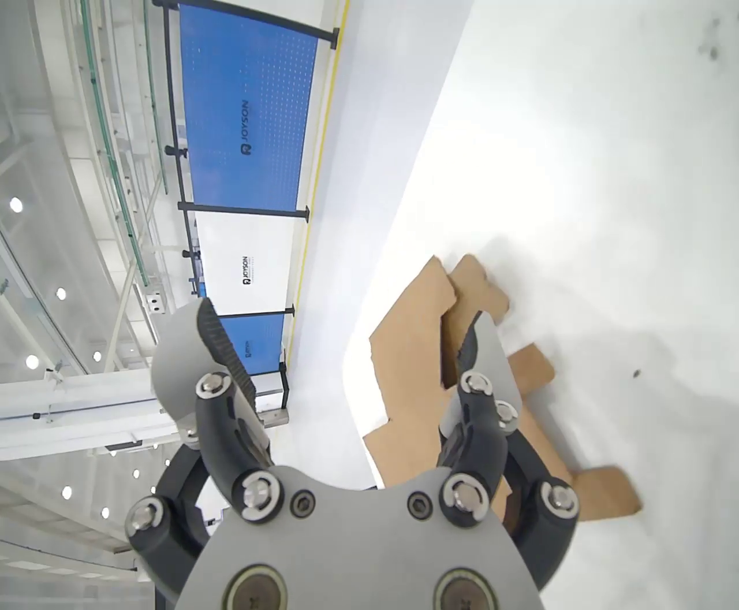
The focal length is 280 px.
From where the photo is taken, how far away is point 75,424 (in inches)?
105.51

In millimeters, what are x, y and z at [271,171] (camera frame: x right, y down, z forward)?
(-781, -1244, 2410)

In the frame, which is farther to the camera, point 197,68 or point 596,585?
point 197,68

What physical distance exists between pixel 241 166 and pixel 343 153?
974 millimetres

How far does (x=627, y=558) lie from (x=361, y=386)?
0.804 feet

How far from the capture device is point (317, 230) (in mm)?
2585

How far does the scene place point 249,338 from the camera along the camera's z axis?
3768 mm

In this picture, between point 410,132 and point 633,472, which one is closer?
point 633,472

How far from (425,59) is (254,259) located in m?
2.448

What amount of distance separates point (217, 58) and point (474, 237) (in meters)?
2.511

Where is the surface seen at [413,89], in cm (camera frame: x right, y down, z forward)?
(24.8, -102.7, 123.3)

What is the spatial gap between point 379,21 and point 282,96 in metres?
0.928

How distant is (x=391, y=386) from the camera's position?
245mm

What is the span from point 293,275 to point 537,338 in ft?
11.283

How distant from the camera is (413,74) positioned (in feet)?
4.036

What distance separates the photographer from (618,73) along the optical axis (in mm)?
94

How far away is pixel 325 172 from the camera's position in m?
2.265

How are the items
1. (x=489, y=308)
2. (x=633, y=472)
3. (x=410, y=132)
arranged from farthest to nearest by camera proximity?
(x=410, y=132)
(x=489, y=308)
(x=633, y=472)

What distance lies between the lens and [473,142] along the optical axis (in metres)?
0.160

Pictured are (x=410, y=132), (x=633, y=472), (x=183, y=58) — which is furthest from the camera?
(x=183, y=58)

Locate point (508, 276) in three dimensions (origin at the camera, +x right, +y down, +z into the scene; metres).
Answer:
(0.080, -0.019, 0.147)

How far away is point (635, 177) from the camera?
3.73 inches

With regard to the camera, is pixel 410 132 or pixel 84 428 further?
pixel 84 428
